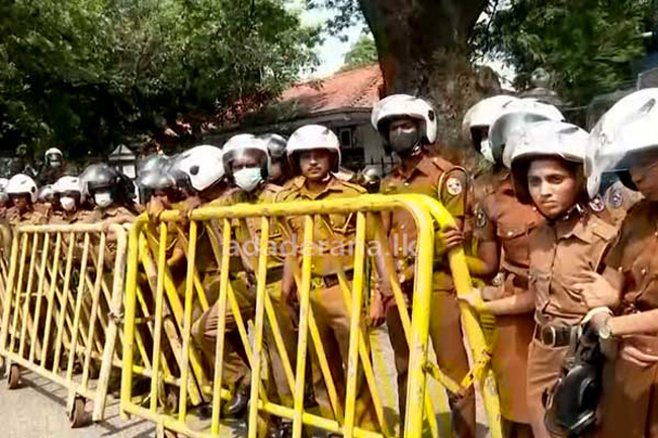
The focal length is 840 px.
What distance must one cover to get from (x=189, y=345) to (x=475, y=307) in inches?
81.2

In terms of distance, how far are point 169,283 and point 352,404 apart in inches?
76.5

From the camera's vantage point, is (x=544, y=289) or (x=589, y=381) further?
(x=544, y=289)

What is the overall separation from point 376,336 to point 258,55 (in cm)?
1750

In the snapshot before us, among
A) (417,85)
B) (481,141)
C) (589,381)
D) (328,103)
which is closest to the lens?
(589,381)

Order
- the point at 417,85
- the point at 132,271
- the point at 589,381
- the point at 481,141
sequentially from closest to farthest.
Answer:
the point at 589,381, the point at 481,141, the point at 132,271, the point at 417,85

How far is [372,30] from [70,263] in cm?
600

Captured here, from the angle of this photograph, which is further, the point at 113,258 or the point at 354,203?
the point at 113,258

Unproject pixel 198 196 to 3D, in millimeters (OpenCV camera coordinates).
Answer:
(-814, -139, 5258)

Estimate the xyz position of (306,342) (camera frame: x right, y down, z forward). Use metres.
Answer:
(-0.10, 0.55, 3.75)

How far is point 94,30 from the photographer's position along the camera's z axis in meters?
20.0

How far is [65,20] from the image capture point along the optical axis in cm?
1742

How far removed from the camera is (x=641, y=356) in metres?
2.49

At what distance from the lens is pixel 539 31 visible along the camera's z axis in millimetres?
15891

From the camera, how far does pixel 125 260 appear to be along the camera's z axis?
5.14 metres

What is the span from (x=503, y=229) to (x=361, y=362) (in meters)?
0.85

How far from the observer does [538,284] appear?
3006 millimetres

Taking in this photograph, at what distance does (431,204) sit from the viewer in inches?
125

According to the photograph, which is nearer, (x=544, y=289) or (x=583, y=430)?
(x=583, y=430)

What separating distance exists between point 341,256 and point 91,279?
10.1 feet

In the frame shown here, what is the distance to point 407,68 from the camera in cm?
1014

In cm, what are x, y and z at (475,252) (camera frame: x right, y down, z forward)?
(66, 15, 376)

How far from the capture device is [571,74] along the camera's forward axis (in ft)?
45.5
